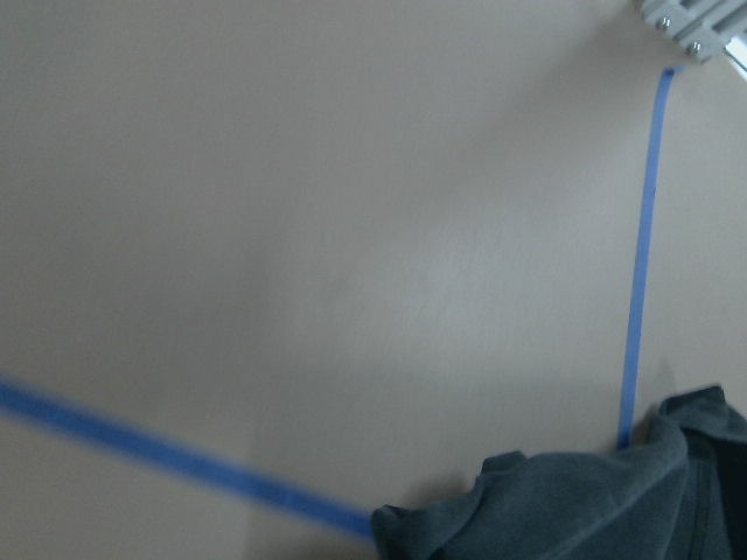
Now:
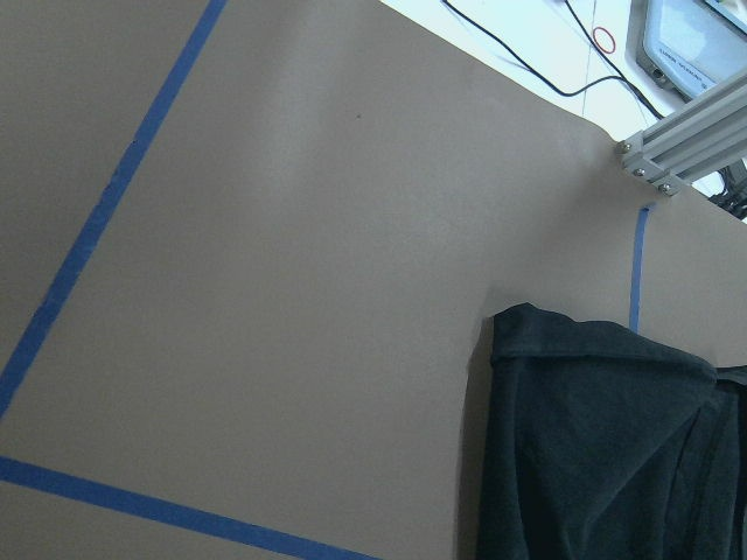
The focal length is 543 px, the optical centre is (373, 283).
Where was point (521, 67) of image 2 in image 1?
out of view
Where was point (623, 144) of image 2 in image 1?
out of view
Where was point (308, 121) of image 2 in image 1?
out of view
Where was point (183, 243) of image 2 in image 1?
out of view
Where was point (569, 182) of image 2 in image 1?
[570, 25]
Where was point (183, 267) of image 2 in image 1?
out of view
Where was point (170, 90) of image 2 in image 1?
out of view
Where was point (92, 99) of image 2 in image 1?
out of view
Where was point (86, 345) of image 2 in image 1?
out of view
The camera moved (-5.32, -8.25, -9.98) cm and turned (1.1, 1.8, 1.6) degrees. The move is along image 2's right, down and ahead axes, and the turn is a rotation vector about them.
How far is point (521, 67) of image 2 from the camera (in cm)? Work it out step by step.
Same point in image 1: out of view, so can't triangulate
Estimated depth ~ 65.6 cm
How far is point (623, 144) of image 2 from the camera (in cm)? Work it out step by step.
Same point in image 1: out of view, so can't triangulate
Estimated depth ~ 50.6 cm
